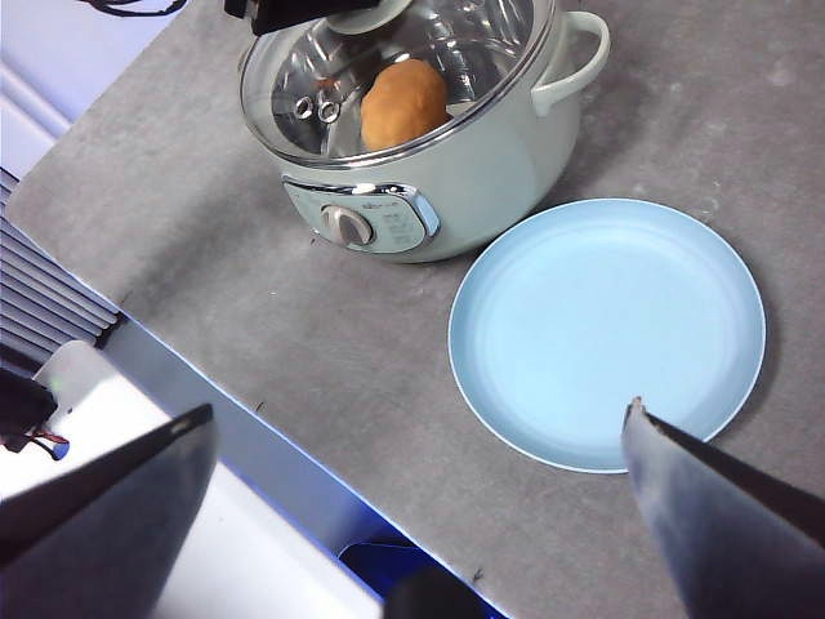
- If the robot's leftward approach in the camera view was meant to end in line with the lid, which error did it make, overshot or stopped short?
- Stopped short.
- If the gripper sweeps from the far right of the camera view to the far left, does it pass the lid before or after passing its current position?
- After.
